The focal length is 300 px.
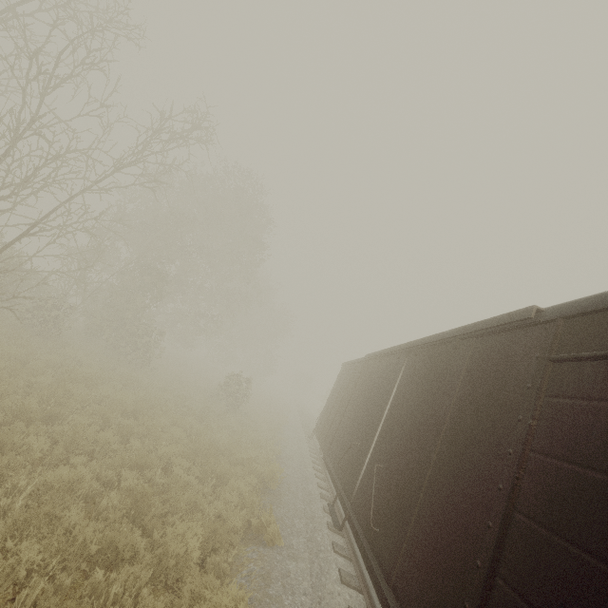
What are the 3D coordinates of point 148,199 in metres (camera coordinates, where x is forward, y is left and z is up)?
(24.88, 12.71, 8.51)

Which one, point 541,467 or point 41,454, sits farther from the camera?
point 41,454

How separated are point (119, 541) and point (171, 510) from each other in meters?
1.96

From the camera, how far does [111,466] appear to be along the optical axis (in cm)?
672

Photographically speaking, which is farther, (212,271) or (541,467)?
(212,271)

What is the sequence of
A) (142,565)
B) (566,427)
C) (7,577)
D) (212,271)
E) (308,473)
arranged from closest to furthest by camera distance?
(566,427), (7,577), (142,565), (308,473), (212,271)

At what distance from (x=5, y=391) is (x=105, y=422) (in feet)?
7.83

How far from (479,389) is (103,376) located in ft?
42.7

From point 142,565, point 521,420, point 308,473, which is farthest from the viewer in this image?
point 308,473

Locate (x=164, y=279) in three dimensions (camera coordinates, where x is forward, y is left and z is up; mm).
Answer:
(19453, 8906, 1550)

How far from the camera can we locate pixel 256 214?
2558 centimetres

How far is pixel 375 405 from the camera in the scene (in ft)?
24.3

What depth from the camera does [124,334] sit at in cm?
1791

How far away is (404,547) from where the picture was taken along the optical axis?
3777 mm

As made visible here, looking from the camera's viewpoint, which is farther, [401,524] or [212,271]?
[212,271]

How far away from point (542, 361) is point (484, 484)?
1355 mm

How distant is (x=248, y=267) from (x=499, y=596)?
2411 cm

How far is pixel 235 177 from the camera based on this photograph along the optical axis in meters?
23.7

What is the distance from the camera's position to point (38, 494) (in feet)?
17.0

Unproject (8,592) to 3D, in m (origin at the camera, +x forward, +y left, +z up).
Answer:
(3.59, 3.49, -3.40)

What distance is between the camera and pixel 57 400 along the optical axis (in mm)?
7898

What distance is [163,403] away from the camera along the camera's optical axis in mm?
13125
